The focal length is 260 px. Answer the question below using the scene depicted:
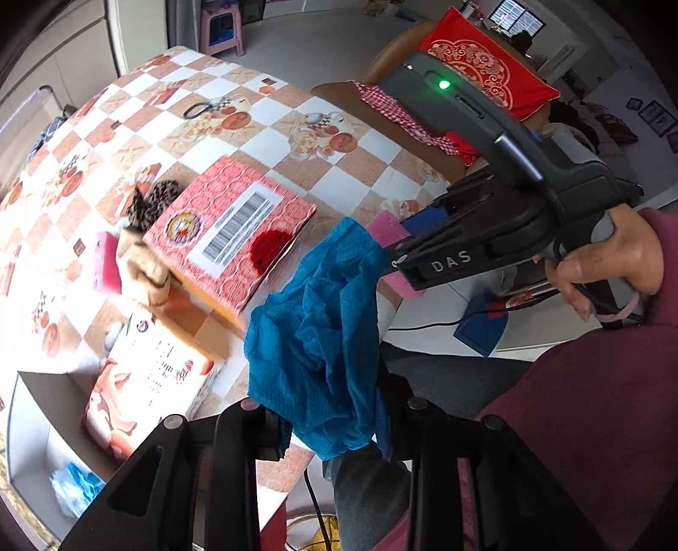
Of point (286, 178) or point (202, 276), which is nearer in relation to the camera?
point (202, 276)

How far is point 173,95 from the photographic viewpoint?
309 millimetres

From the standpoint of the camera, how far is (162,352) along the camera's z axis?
0.18 m

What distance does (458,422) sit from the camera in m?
0.07

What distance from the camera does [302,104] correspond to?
367 millimetres

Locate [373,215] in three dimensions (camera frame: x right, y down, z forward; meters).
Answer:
(0.056, -0.100, 0.339)

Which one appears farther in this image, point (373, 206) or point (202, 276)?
point (373, 206)

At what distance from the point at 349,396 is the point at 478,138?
11.3cm

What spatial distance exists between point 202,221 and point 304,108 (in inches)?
14.18

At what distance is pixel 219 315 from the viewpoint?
0.854 ft

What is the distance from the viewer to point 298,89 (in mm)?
376

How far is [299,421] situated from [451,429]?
0.05 m

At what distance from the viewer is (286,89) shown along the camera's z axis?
14.54 inches

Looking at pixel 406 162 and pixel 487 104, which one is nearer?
pixel 487 104

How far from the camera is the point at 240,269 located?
130 mm

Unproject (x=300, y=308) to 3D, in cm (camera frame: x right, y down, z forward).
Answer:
(-1.2, 0.7, 9.6)

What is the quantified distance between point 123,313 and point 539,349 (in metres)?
1.23

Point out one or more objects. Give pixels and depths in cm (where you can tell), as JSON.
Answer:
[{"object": "table", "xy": [339, 178], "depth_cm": 34.3}, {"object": "crumpled blue cloth", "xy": [322, 339], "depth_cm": 8.5}, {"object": "open white box", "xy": [38, 424]}]
